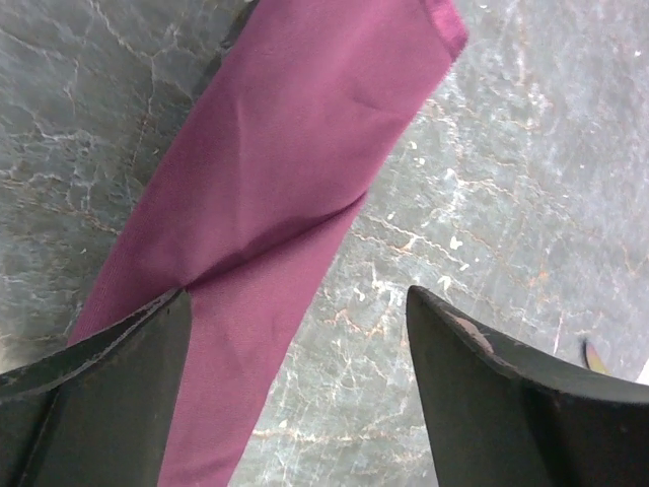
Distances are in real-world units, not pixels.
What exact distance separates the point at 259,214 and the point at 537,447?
120 millimetres

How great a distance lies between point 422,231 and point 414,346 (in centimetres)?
11.0

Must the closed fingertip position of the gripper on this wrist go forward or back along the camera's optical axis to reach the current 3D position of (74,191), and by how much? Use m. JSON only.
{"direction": "back", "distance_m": 0.020}

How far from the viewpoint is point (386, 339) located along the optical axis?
250 mm

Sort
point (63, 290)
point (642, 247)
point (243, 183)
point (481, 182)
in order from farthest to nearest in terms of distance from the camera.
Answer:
point (642, 247)
point (481, 182)
point (243, 183)
point (63, 290)

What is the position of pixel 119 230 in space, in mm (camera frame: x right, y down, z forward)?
(-68, -4, 140)

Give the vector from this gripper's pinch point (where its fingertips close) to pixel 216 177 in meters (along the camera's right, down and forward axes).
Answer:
(-0.028, -0.042, 0.002)

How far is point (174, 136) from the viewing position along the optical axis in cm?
14.3

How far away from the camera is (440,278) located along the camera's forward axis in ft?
0.88

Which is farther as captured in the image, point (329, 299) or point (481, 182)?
point (481, 182)

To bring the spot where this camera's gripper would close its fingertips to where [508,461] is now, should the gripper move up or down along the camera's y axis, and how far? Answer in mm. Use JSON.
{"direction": "down", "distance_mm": 20}

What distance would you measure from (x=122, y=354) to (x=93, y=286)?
0.06m

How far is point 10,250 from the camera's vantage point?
0.12m

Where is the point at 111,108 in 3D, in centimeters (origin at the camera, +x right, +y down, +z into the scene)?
(-6.4, -4.1, 12.8)

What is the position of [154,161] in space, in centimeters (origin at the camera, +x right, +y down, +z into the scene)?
(-5.6, -2.7, 14.1)

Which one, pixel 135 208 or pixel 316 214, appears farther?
pixel 316 214

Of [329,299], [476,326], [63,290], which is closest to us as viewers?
[476,326]

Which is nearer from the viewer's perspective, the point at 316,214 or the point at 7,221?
the point at 7,221

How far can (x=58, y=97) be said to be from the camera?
119 mm

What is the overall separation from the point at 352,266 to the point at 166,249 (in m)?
0.10

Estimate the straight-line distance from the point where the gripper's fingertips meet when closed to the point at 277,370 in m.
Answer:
0.06

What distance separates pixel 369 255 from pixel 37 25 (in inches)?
6.30

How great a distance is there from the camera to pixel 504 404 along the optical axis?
8.0cm

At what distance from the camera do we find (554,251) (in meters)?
0.36

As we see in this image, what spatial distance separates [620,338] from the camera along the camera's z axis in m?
0.56

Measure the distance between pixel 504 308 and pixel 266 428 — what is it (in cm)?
20.7

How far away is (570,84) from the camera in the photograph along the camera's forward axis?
0.978ft
